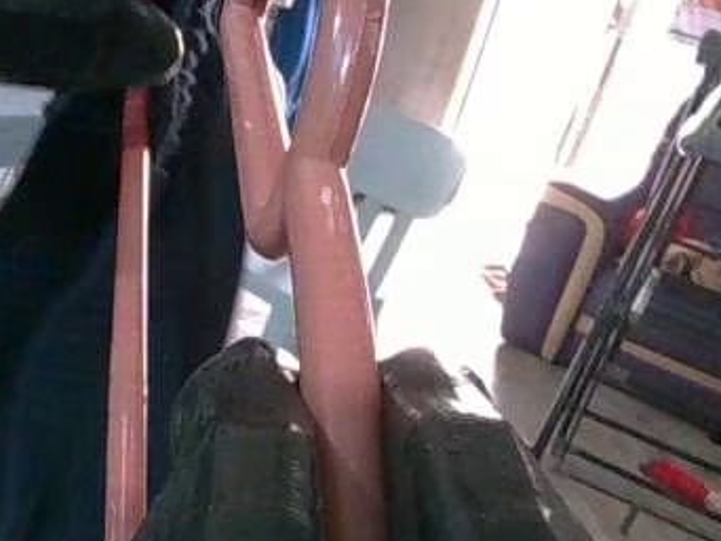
In camera coordinates, the surface at <47, 175> has a depth of twenty-five centimetres.
Relative to the camera, the surface at <228, 453> sits at a depth of seven centimetres.
From the viewpoint of this photo, the surface at <190, 83> is twenty-six centimetres away.
Between the surface at <226, 426> and the surface at <95, 51>, the one that lies farther from the camera is the surface at <95, 51>.
Going straight from the surface at <321, 45> to the surface at <226, 426> covers five centimetres.
